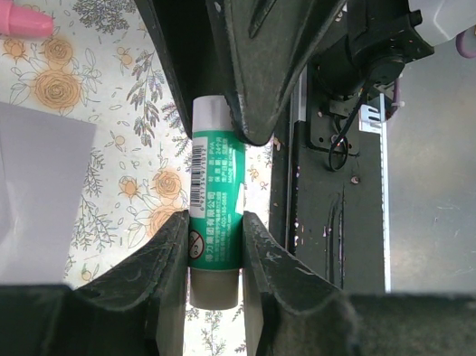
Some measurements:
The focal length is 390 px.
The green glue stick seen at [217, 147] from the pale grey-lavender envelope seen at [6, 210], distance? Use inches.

Approximately 11.1 in

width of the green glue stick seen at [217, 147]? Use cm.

Approximately 1.8 cm

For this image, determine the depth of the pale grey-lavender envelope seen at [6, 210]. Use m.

Approximately 0.339 m

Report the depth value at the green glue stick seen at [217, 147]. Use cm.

Approximately 13.3 cm

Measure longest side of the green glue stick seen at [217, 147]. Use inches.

Approximately 2.9 in

